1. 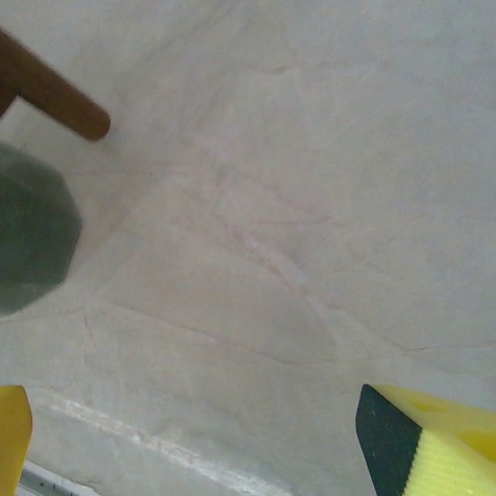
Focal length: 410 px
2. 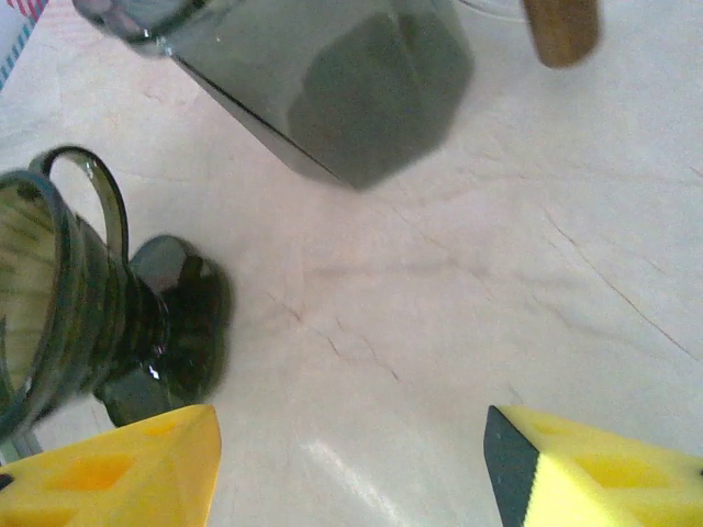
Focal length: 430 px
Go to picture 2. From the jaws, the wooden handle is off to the right as seen in the photo.
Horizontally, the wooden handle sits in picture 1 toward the left.
